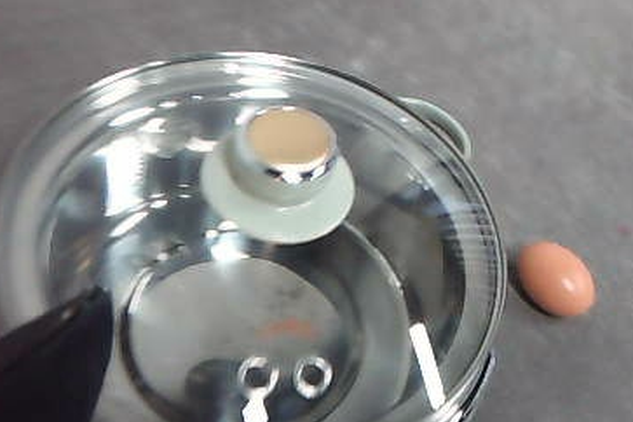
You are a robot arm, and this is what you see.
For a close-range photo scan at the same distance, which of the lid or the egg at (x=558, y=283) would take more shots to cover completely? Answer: the lid
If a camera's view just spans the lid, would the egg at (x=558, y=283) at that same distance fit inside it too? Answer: yes
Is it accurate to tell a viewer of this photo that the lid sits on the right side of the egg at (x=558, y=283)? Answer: no
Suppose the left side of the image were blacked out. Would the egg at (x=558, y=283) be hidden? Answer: no
